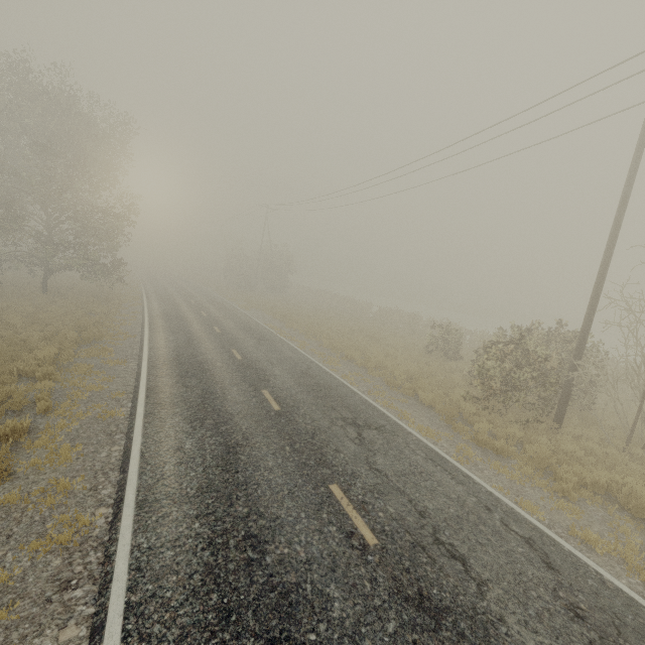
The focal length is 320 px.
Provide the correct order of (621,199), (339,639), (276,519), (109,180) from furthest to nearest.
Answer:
(109,180) > (621,199) > (276,519) > (339,639)

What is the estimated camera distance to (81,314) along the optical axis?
18.0 meters

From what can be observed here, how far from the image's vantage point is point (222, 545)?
496 centimetres

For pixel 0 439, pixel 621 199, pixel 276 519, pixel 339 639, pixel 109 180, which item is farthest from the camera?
pixel 109 180

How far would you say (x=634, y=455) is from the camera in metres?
9.93

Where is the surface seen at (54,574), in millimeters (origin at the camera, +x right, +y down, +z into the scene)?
(-3685, 3477, 4441)

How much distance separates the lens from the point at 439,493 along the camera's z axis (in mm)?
6879

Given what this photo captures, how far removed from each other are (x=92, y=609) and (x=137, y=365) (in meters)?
9.50

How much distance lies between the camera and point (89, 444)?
7320 mm

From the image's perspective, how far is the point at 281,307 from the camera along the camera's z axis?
31.7 meters

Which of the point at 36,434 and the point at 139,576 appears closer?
the point at 139,576

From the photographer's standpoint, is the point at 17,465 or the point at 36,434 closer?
the point at 17,465

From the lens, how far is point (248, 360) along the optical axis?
13984 mm

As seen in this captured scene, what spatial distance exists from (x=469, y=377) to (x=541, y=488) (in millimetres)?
8345

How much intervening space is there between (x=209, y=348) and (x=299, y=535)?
36.6 feet

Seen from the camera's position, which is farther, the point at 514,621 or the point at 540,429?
the point at 540,429

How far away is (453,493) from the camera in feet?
22.8

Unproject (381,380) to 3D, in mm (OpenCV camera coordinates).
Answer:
(2666, 2621, 14586)

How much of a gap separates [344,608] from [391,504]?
2.32m

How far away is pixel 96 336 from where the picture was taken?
1464 centimetres

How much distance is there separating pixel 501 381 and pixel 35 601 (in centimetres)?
1291

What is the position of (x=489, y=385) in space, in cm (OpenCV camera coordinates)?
(608, 230, 1176)
